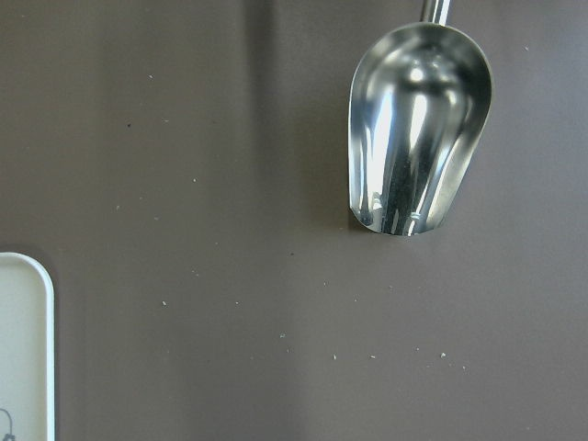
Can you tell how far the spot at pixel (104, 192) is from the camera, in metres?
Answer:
0.342 m
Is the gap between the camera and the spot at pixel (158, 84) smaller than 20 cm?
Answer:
no
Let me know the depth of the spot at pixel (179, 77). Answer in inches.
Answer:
13.6 in
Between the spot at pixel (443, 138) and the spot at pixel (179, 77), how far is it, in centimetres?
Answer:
21.3 cm
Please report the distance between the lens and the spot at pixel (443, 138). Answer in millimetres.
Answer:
305 mm
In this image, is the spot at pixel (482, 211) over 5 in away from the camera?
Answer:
yes
